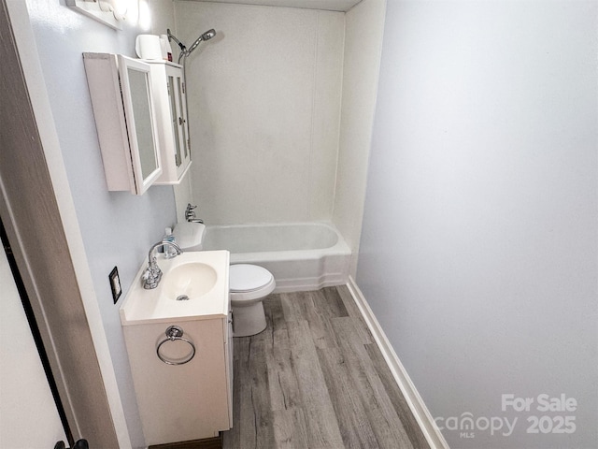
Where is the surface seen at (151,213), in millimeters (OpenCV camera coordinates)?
(-788, -58, 1804)

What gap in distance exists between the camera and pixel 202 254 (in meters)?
1.84

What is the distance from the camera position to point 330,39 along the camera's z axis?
2791 mm

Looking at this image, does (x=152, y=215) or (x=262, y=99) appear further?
(x=262, y=99)

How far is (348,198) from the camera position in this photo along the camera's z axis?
2891mm

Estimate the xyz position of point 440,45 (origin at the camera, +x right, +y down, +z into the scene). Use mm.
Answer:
(629, -796, 1497)

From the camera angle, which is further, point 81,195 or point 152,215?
point 152,215

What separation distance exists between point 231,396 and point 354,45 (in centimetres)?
253

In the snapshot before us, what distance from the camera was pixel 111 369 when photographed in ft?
3.77

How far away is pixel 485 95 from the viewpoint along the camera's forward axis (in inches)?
49.1

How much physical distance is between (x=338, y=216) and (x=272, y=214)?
0.65 metres

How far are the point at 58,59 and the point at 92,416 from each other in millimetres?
1086

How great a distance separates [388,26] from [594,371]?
1.94 m

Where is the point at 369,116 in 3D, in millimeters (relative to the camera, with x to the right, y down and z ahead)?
(490, -750, 2340)

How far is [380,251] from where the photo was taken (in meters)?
2.22

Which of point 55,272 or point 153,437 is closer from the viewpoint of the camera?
point 55,272

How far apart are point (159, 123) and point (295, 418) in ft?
5.34

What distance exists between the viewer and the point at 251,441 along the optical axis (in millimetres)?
1646

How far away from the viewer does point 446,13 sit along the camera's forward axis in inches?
56.7

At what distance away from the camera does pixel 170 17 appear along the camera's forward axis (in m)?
2.43

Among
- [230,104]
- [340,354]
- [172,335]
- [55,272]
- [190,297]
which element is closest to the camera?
[55,272]

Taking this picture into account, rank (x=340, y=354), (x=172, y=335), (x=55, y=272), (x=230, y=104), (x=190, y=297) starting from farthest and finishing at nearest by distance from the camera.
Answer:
(x=230, y=104) > (x=340, y=354) > (x=190, y=297) > (x=172, y=335) > (x=55, y=272)

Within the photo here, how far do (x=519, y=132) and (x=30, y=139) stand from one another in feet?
4.56
